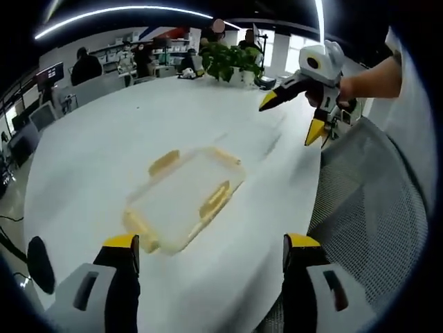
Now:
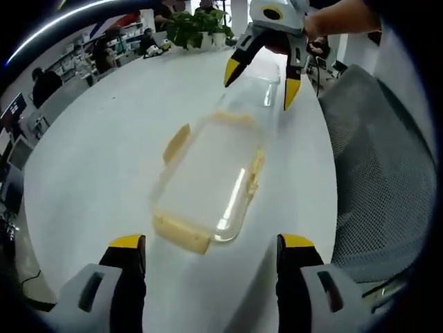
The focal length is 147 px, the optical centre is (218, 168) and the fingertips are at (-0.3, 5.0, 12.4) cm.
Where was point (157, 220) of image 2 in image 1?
[126, 214]
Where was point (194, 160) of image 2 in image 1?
[173, 181]
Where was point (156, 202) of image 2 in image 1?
[131, 202]
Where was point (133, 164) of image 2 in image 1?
[128, 168]
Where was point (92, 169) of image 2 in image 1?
[97, 160]
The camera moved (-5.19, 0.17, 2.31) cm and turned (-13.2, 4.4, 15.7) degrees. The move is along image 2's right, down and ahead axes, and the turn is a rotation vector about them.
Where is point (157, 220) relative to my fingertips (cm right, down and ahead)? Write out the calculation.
Match in image 1: (126, 214)
Lens distortion: too large to triangulate
Estimated depth ≈ 14.9 cm
Right of the camera ≈ -6.9 cm
Down from the camera ≈ 5.9 cm
Offset = (right, down, depth) − fingertips = (-6.9, 5.9, 14.9) − (-0.3, 5.0, 12.4) = (-6.6, 0.9, 2.5) cm
If I closed now, would that point be between the fingertips? no
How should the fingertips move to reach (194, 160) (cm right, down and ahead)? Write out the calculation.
Match in image 1: (173, 181)
Lens distortion: small
Corrected for the turn = (173, 181) rotated by (13.2, -4.4, -15.7) degrees = (161, 161)
Shift in x = 161 − 194 = -33 px
Pixels from centre = 161 − 218 = -57 px
Depth = (focal length × move right − pixels from centre × move ahead) ÷ shift = (147 × (-5.19) − (-57) × 2.31) ÷ (-33) = (-762.93 − (-131.67)) ÷ (-33) = -631.26 ÷ (-33) = 19.1 cm
Right of the camera = (x − centre x) × depth ÷ focal length = (194 − 218) × 19.1 ÷ 147 = -3.1 cm
Down from the camera = (y − centre y) × depth ÷ focal length = (160 − 168) × 19.1 ÷ 147 = -1.0 cm
Offset = (right, down, depth) − fingertips = (-3.1, -1.0, 19.1) − (-0.3, 5.0, 12.4) = (-2.8, -6.0, 6.7) cm
If I closed now, would that point be between the fingertips? no
